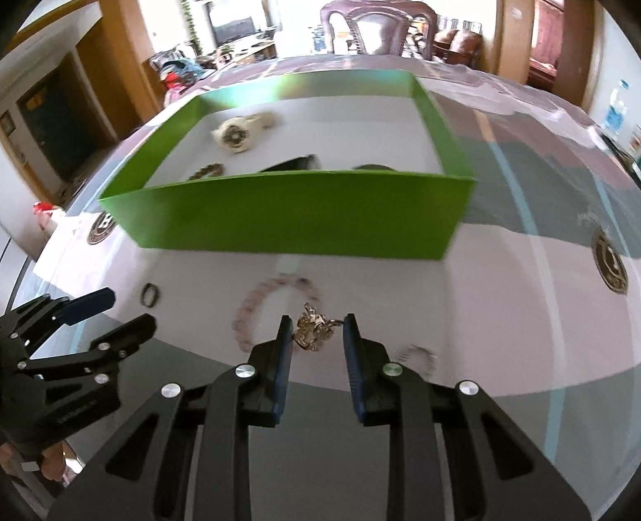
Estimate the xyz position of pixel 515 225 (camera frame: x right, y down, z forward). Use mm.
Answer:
(172, -30, 174)

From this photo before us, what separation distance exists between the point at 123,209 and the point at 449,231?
9.47 inches

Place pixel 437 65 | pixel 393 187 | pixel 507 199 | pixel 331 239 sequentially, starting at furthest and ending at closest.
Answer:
pixel 437 65 → pixel 507 199 → pixel 331 239 → pixel 393 187

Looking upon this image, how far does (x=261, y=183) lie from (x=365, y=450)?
0.155m

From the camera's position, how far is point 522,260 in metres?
0.155

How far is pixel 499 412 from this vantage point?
52 millimetres

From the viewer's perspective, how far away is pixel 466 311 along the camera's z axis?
14.3 cm

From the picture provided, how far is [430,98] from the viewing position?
16.3 cm

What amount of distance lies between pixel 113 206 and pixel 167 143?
0.371 feet

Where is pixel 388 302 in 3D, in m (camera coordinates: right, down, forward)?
(0.043, 0.026, 0.155)

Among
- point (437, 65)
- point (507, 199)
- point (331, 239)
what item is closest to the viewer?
point (331, 239)

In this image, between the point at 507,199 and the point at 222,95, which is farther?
the point at 222,95

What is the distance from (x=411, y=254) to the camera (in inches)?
6.40

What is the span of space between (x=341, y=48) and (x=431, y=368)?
4.859 meters

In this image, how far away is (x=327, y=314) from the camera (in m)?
0.156

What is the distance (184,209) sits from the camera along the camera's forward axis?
15.1cm

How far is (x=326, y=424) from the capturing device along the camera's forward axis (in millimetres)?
119

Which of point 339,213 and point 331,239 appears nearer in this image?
point 339,213

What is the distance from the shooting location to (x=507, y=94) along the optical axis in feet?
1.171

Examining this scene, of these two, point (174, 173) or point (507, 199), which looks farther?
point (174, 173)

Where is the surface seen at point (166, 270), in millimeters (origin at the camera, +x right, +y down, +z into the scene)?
(-134, 9, 192)

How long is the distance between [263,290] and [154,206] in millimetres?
101

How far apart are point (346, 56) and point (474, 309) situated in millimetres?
714
